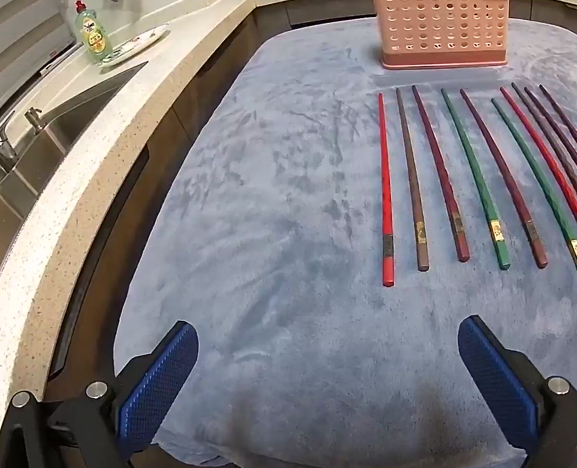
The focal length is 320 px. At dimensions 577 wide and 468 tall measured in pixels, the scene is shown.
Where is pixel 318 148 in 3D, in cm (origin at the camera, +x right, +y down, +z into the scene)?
(2.9, -8.5, 30.9)

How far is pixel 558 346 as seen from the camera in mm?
139

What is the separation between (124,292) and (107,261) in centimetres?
4.4

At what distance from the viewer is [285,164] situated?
0.308 m

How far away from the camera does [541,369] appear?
0.448ft

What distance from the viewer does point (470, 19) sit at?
11.14 inches

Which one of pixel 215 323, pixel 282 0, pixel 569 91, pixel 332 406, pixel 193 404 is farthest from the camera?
pixel 282 0

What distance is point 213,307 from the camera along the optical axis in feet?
0.778

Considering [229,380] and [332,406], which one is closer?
[332,406]

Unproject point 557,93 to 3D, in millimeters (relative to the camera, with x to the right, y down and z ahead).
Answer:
(329, -177, 261)

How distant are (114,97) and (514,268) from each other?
1.809 ft

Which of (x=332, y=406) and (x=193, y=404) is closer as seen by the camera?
(x=332, y=406)

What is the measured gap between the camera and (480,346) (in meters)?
0.086

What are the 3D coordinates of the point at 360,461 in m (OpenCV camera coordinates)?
(0.038, 0.132, 0.147)

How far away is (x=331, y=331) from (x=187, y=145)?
0.401 meters

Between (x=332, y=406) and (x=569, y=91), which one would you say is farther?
(x=569, y=91)

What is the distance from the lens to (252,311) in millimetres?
225

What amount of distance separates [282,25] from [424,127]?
0.687m

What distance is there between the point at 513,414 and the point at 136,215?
0.404 meters

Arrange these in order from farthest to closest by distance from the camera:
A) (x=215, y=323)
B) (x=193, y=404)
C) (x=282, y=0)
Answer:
1. (x=282, y=0)
2. (x=215, y=323)
3. (x=193, y=404)

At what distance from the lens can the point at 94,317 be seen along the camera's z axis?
0.281 meters

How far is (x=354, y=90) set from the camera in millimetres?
357

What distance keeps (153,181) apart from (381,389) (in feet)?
1.222
